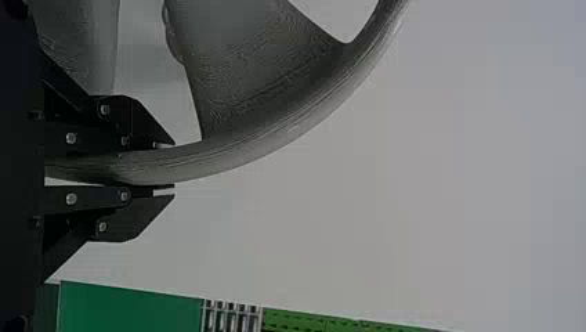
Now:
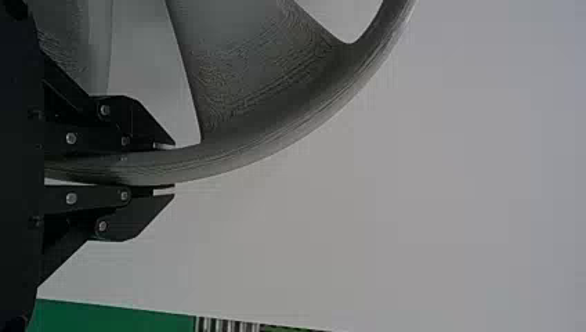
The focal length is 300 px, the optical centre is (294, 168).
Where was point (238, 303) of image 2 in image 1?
[241, 290]
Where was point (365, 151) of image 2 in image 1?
[337, 176]
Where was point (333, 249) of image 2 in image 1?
[313, 250]
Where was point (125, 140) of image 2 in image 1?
on the gripper
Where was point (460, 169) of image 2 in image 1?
[411, 190]
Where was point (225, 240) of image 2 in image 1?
[232, 241]
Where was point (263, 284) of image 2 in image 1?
[260, 275]
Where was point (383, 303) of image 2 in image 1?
[352, 292]
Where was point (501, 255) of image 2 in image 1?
[443, 256]
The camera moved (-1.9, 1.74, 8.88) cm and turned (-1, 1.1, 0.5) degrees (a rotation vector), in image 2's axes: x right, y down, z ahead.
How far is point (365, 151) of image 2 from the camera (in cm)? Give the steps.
In image 1: (337, 176)
Lens distortion: small
Corrected for the turn = (337, 176) rotated by (1, -1.1, -0.5) degrees = (331, 170)
Shift in x = 331 - 365 = -34 px
Pixels from centre = 331 - 294 = 37 px
Depth = (focal length * move right - pixels from centre * move ahead) / shift = (300 * (-1.9) - 37 * 8.88) / (-34) = (-570 - 328.56) / (-34) = -898.56 / (-34) = 26.4 cm
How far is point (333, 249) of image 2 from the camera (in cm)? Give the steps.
In image 1: (313, 250)
Lens distortion: small
Corrected for the turn = (313, 250) rotated by (1, -1.1, -0.5) degrees = (308, 244)
Shift in x = 308 - 333 = -25 px
Pixels from centre = 308 - 294 = 14 px
Depth = (focal length * move right - pixels from centre * move ahead) / shift = (300 * (-1.9) - 14 * 8.88) / (-25) = (-570 - 124.32) / (-25) = -694.32 / (-25) = 27.8 cm
